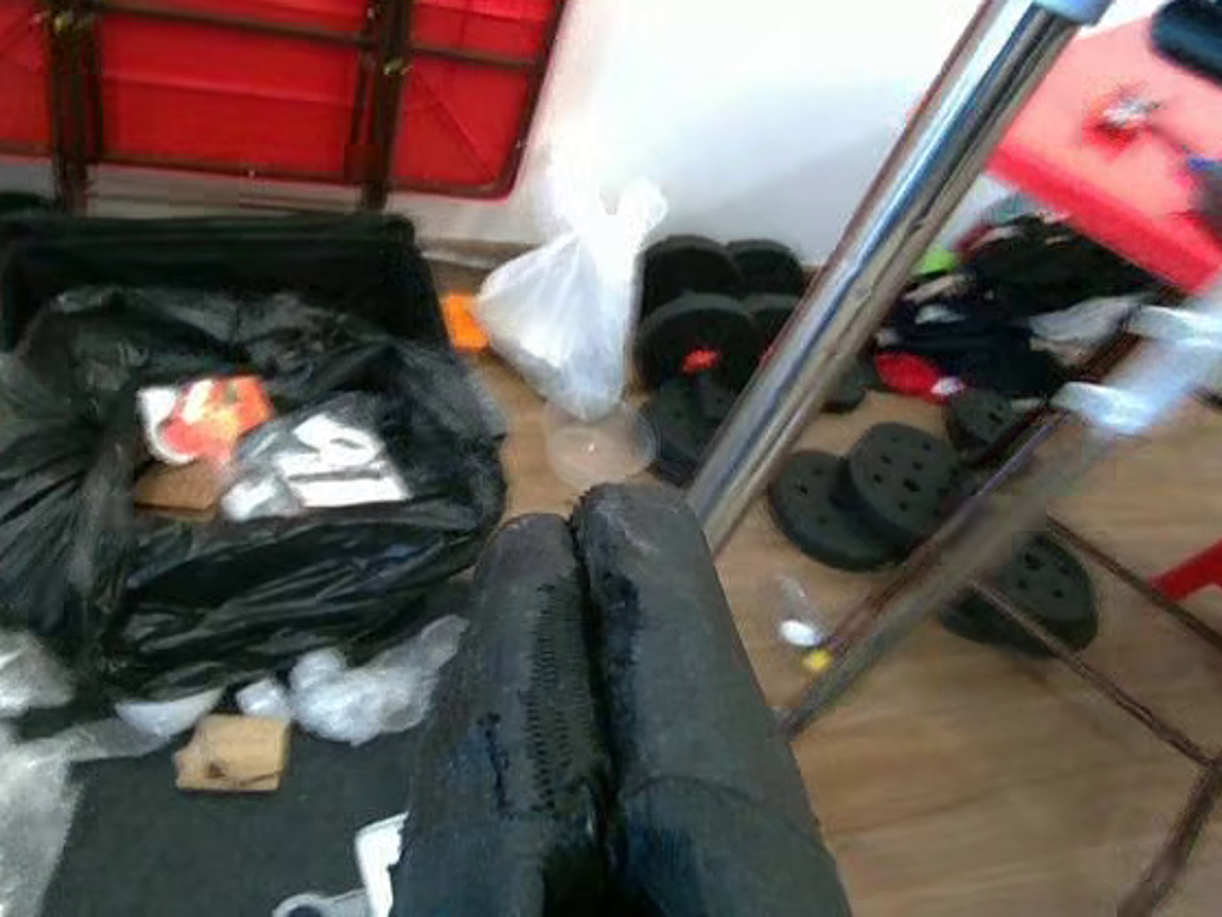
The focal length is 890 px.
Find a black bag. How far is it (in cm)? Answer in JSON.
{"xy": [165, 604], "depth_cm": 80.2}
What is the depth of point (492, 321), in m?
1.259
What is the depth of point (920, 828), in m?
1.002
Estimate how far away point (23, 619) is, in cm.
72.2
